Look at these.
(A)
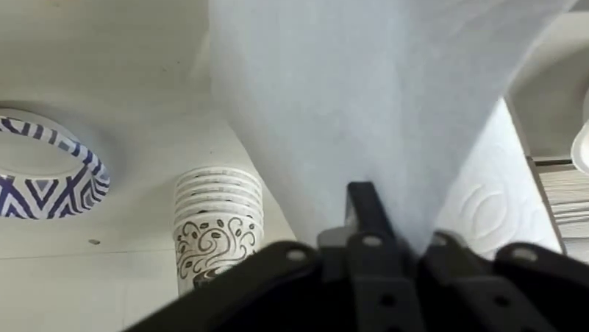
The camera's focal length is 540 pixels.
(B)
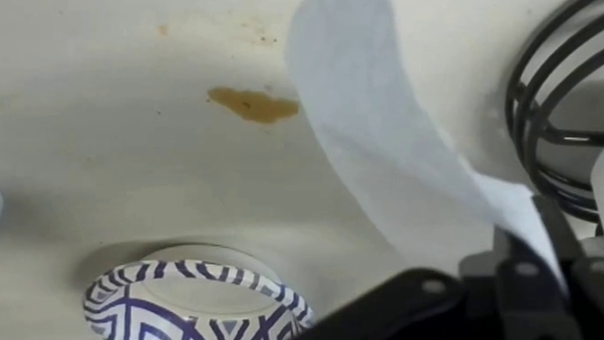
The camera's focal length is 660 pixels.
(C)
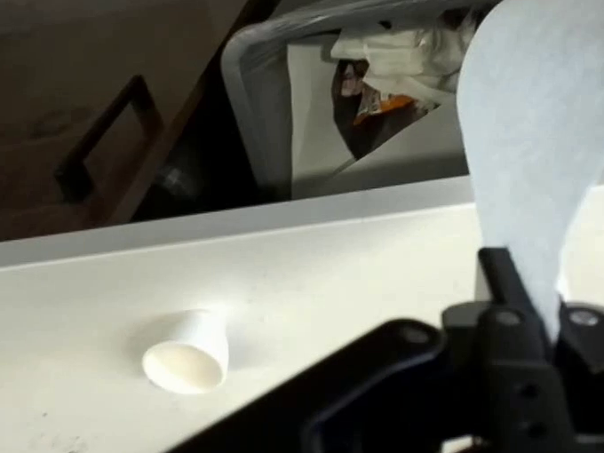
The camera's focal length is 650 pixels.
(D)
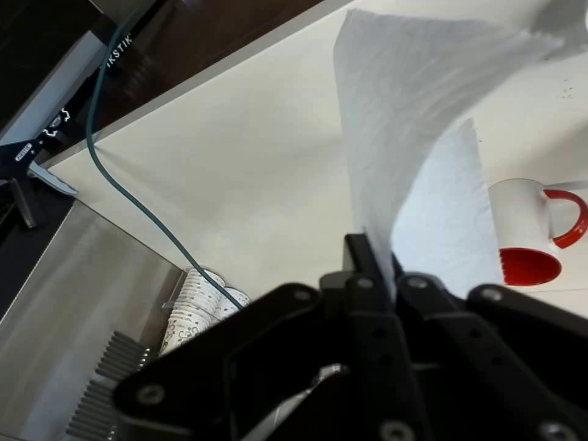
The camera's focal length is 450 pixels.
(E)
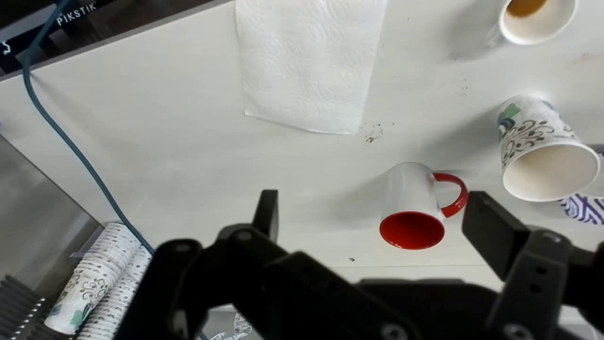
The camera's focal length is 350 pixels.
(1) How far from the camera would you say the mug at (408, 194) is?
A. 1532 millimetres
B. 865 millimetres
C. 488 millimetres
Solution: C.
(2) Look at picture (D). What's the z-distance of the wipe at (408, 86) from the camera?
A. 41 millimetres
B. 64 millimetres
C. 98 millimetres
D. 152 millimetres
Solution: D.
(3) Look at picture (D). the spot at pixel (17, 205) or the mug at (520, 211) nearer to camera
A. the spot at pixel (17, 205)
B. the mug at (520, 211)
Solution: B.
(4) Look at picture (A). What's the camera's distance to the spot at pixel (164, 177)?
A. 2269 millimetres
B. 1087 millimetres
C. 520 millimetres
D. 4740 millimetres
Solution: C.
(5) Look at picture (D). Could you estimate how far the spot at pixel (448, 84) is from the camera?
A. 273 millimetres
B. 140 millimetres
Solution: B.
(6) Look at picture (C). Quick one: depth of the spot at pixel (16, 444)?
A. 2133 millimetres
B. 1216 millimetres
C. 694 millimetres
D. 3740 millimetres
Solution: C.
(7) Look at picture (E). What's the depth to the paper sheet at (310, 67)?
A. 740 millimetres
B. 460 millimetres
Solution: B.
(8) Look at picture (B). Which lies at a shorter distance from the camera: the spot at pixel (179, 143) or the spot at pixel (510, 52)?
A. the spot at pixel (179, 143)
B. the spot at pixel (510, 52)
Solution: B.
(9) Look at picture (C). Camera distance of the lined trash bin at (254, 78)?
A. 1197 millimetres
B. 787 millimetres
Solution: B.
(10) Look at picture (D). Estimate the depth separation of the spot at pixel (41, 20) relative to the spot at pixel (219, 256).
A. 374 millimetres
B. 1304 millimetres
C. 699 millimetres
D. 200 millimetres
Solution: C.
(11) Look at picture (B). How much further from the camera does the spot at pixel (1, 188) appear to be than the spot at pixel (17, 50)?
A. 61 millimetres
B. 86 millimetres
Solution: B.
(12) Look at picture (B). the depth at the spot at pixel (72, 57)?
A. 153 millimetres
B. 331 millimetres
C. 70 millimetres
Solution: B.
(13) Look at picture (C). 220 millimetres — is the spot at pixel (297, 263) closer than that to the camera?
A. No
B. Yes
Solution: A.
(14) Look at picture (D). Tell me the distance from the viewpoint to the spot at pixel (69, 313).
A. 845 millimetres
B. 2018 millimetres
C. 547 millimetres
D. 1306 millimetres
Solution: A.
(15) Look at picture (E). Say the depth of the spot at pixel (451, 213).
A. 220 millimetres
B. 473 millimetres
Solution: B.
